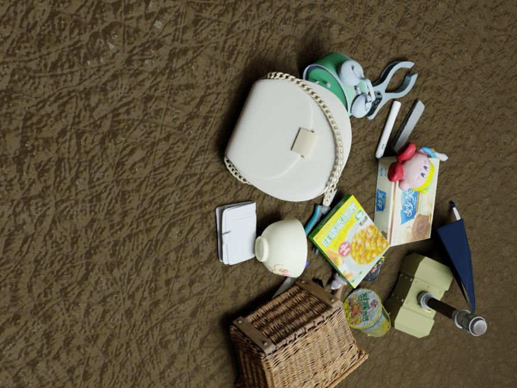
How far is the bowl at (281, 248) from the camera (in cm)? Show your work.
Edge pixels: (287, 219), (287, 277)
Real size ≈ 11.3 cm
Size in the image = 277 − 219 = 58 px
Focal length ≈ 550 px
Distance = focal length × real size / size in the image = 550 × 11.3 / 58 = 107.2 cm
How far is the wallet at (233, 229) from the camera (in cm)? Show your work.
Edge pixels: (234, 203), (238, 263)
Real size ≈ 11.5 cm
Size in the image = √((238 − 234)² + (263 − 203)²) = 60 px
Distance = focal length × real size / size in the image = 550 × 11.5 / 60 = 105.4 cm
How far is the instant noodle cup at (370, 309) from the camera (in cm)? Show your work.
Edge pixels: (368, 289), (368, 335)
Real size ≈ 11.1 cm
Size in the image = 335 − 289 = 46 px
Distance = focal length × real size / size in the image = 550 × 11.1 / 46 = 132.7 cm
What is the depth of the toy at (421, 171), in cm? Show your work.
Edge pixels: (428, 147), (401, 190)
Real size ≈ 11.2 cm
Size in the image = √((428 − 401)² + (190 − 147)²) = 51 px
Distance = focal length × real size / size in the image = 550 × 11.2 / 51 = 120.8 cm
